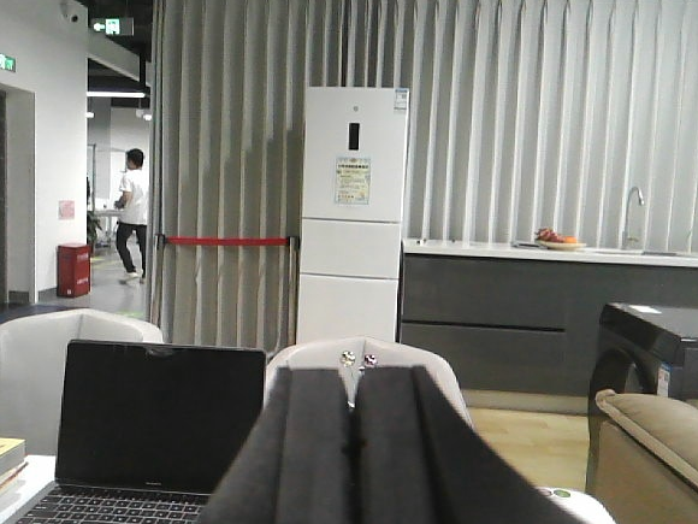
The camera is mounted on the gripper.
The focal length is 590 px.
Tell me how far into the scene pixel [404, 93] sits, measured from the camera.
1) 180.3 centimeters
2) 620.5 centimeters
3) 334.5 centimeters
3
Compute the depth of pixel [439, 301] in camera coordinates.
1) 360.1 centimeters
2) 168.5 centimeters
1
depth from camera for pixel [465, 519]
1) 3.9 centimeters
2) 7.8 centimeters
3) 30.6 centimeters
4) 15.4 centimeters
2
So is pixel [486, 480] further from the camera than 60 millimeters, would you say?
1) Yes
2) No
1
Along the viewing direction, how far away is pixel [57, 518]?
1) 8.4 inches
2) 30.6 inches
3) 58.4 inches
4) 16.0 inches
2
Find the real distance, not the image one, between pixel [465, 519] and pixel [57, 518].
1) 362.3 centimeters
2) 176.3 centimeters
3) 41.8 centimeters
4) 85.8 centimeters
4
